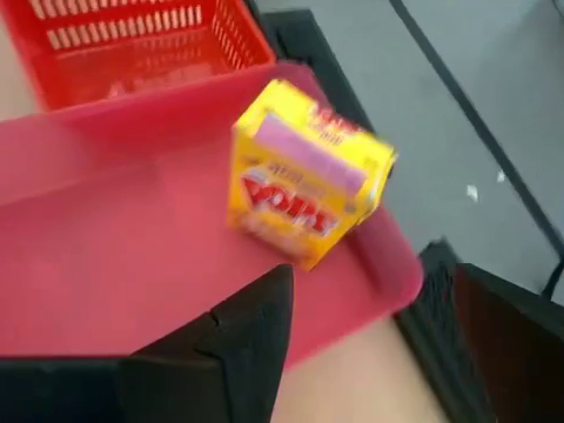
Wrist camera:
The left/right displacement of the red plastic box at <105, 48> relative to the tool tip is 19 centimeters left.
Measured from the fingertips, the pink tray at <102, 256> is 21 centimeters away.
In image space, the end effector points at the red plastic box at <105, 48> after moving up.
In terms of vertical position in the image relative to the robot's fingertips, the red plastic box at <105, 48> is further up.
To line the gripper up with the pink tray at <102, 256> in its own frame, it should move 16 centimeters left and 6 centimeters down.
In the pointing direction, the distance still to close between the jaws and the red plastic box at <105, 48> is 23 centimeters.
